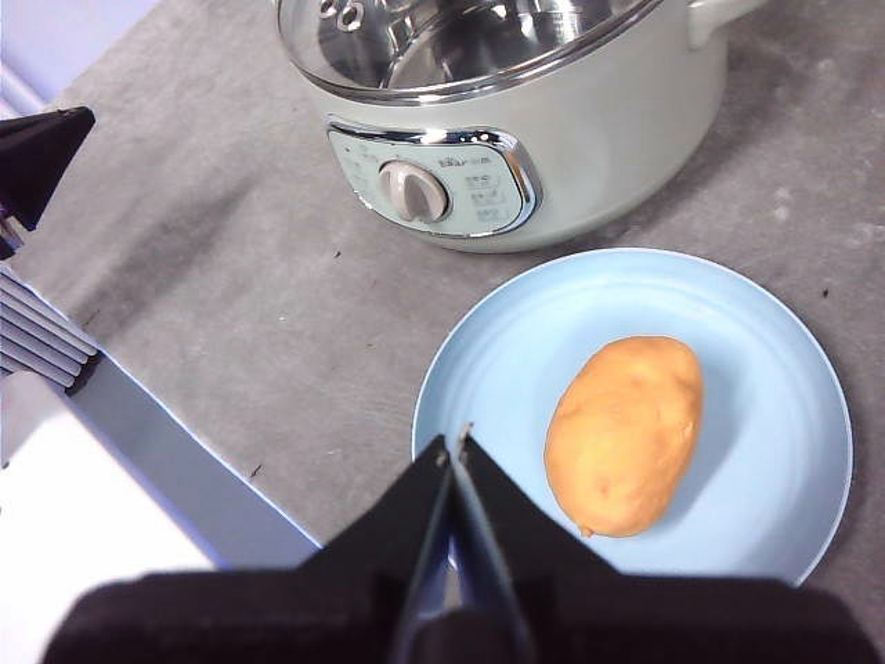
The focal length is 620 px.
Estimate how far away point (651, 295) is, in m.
0.34
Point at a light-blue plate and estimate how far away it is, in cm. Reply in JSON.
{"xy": [757, 505], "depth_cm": 28.1}
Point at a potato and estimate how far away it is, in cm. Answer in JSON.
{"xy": [625, 425], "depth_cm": 25.9}
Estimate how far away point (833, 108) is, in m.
0.38
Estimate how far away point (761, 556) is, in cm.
26.9
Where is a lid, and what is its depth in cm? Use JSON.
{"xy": [382, 51], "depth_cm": 37.3}
